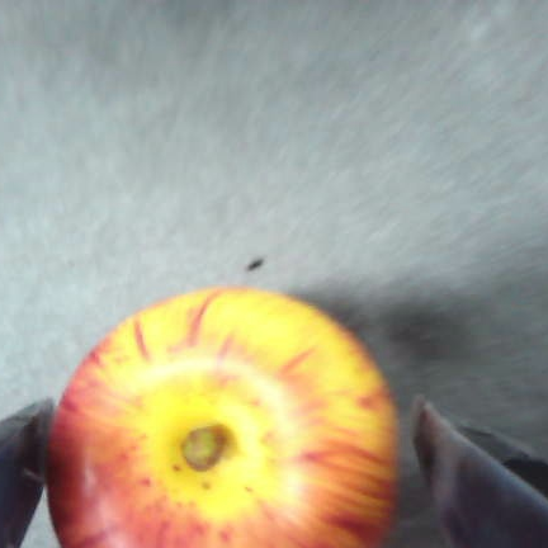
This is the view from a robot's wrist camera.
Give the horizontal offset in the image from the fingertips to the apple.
0.003 m left or so.

